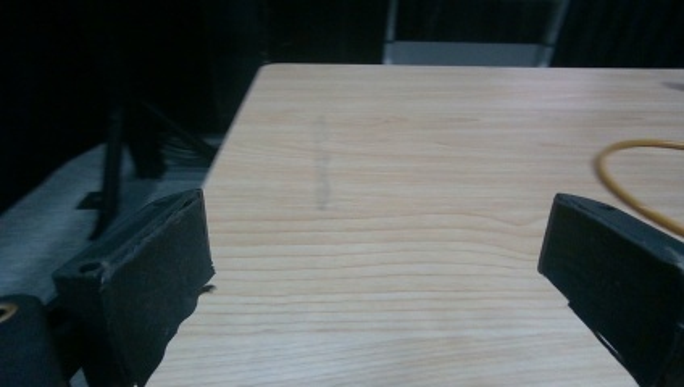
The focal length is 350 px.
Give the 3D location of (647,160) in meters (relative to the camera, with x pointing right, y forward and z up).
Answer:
(0.250, 0.284, 0.028)

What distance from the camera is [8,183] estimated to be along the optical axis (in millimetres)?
991

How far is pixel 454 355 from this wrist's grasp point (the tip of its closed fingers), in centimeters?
7.5

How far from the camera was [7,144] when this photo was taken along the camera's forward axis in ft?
3.110

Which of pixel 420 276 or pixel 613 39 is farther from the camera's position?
pixel 613 39

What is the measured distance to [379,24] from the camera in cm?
157.2

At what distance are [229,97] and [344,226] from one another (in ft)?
4.527

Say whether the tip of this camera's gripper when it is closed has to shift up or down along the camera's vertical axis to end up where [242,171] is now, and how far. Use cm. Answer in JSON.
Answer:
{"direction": "up", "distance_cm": 2.4}

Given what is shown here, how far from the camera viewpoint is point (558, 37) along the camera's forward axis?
2.062m

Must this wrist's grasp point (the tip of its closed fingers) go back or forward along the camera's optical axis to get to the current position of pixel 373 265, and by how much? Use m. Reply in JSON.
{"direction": "forward", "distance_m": 0.070}

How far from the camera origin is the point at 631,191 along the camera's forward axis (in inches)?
9.67

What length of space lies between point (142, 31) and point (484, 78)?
125.3 cm

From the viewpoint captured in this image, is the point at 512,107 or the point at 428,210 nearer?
the point at 428,210

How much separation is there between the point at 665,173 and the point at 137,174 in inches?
55.37

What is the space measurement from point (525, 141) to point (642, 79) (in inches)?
12.49

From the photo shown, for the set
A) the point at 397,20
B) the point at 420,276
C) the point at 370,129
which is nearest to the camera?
the point at 420,276

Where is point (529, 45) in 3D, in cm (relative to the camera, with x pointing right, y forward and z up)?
(89.9, 166.5, 71.0)

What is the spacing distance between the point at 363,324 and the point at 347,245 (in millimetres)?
50

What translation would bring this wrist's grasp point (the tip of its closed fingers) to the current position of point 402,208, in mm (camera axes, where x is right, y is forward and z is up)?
(29, 111, -2)

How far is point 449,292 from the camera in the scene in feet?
0.556

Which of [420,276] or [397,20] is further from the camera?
[397,20]

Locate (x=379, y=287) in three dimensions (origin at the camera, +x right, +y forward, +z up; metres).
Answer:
(0.018, 0.171, -0.046)

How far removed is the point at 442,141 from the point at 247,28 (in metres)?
1.229

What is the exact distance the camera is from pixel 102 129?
127.5 cm

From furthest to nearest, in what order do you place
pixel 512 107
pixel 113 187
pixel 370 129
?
1. pixel 113 187
2. pixel 512 107
3. pixel 370 129

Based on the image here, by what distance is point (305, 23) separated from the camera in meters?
1.624

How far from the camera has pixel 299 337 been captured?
148 mm
